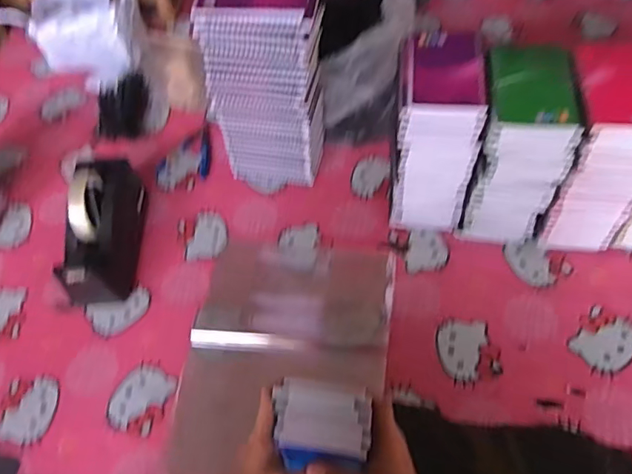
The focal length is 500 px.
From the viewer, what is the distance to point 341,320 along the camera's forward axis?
0.676 m

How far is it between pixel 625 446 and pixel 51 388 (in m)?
0.695

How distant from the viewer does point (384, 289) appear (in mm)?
691

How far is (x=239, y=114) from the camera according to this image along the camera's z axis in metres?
0.699

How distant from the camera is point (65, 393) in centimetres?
64.1

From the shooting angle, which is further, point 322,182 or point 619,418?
point 322,182

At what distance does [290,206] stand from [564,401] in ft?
1.475

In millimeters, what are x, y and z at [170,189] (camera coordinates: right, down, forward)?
(-237, -78, 816)

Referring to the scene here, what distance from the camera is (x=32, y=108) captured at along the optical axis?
0.956 metres

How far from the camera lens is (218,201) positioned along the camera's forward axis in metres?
0.794

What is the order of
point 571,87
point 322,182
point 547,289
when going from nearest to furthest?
point 571,87
point 547,289
point 322,182

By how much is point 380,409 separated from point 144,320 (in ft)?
1.192

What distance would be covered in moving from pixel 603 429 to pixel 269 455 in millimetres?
385

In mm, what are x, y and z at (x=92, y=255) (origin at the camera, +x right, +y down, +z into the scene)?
(-294, 25, 660)

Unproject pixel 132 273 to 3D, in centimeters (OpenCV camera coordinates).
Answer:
(-26.0, 5.2, 70.7)

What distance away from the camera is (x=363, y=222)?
750mm

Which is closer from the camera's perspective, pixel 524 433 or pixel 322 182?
pixel 524 433

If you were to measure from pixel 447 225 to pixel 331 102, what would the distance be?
268 mm

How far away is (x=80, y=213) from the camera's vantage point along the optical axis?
655 millimetres

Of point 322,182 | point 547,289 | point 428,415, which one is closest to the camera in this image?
point 428,415

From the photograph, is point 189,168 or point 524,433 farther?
point 189,168

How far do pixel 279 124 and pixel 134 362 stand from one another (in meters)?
0.372

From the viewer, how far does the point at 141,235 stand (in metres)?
0.764
